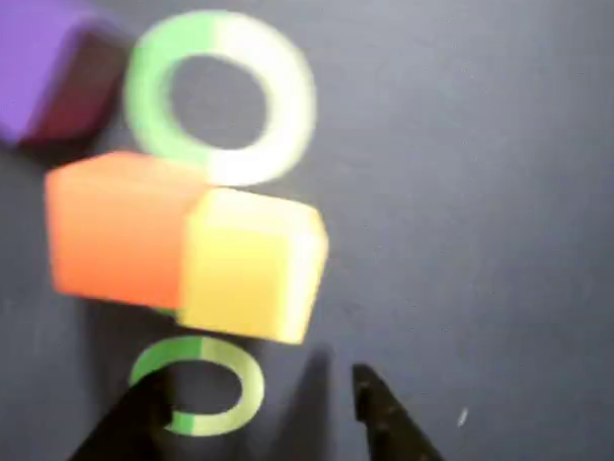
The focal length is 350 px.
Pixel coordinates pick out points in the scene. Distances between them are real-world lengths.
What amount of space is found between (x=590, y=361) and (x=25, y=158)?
0.17 meters

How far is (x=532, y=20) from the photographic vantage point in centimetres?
7.9

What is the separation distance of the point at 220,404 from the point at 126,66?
0.10m

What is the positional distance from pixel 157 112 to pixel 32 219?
0.143 ft

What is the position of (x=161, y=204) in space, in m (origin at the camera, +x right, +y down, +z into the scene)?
(-0.027, -0.005, 0.065)

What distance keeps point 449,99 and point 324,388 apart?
0.290 feet

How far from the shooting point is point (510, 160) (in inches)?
3.52

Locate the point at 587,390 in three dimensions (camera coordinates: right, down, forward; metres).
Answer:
(0.089, 0.051, 0.111)

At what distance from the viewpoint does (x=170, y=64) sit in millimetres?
82

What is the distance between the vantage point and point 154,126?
0.09 meters

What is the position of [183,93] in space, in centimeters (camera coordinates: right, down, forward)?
(-2.9, -3.3, 8.4)

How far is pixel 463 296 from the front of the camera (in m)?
0.10

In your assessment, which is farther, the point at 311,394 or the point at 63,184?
the point at 311,394

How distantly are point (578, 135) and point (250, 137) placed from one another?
82 millimetres

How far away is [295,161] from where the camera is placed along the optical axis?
3.48 inches

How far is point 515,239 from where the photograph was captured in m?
0.10

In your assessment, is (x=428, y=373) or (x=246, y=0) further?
(x=428, y=373)

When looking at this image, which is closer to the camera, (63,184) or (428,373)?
(63,184)

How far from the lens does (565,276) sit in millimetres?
99

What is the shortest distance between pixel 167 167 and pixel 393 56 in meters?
0.06

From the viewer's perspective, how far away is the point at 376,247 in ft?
0.31
